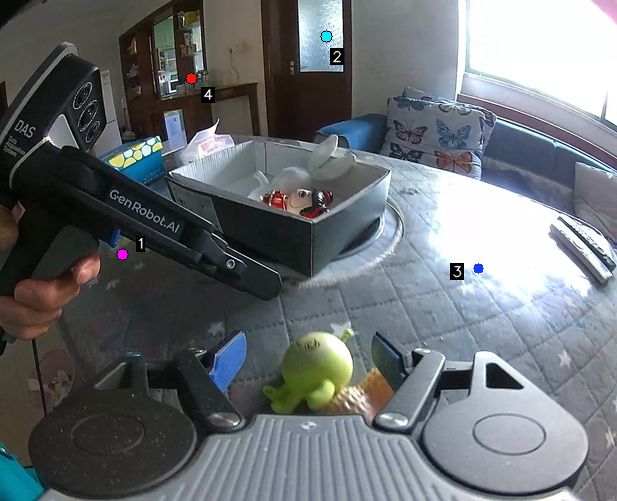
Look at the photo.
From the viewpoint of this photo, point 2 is 76 inches away.
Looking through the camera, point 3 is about 12 inches away.
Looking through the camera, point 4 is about 90 inches away.
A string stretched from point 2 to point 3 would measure 104 inches.
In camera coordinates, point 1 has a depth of 14 inches.
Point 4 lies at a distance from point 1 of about 113 inches.
